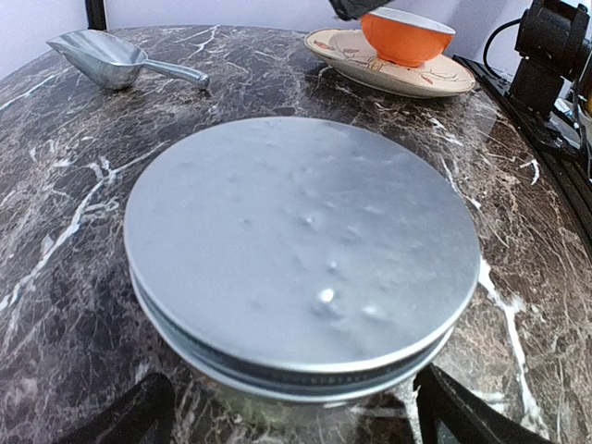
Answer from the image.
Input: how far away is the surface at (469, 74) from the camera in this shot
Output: 29.9 cm
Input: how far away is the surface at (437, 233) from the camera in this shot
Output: 6.5 cm
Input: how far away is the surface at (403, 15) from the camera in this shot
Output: 33.2 cm
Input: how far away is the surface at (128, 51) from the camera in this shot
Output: 25.0 cm
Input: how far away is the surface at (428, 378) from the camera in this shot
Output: 8.0 cm
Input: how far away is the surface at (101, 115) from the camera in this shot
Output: 22.3 cm
